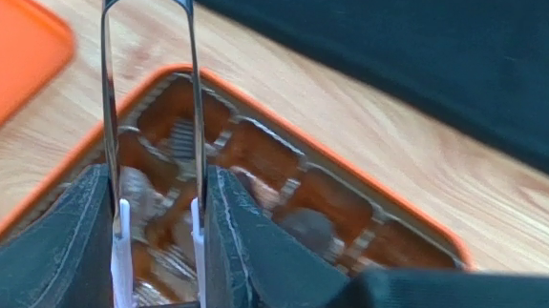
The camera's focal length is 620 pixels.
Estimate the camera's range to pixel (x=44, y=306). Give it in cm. 6.7 centimeters
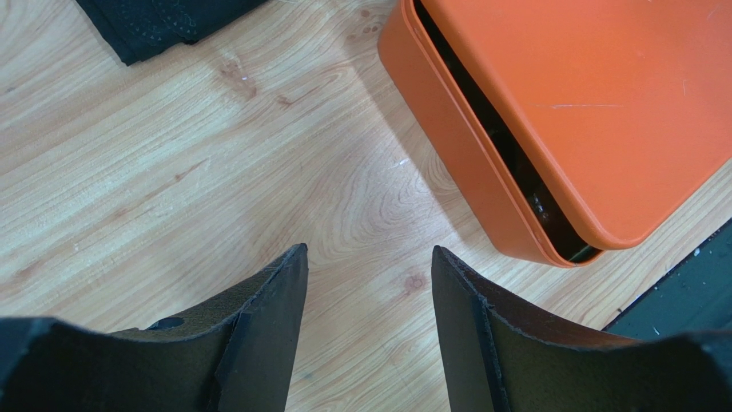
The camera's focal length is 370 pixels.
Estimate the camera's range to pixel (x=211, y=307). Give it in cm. 8.4 centimeters
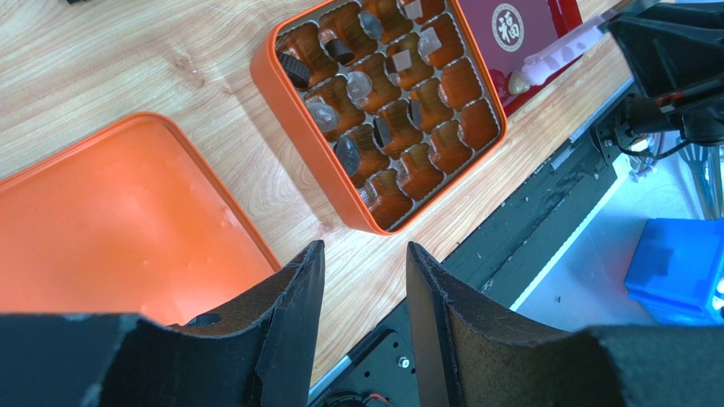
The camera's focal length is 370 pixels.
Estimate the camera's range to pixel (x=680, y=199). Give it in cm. 68.0 centimeters
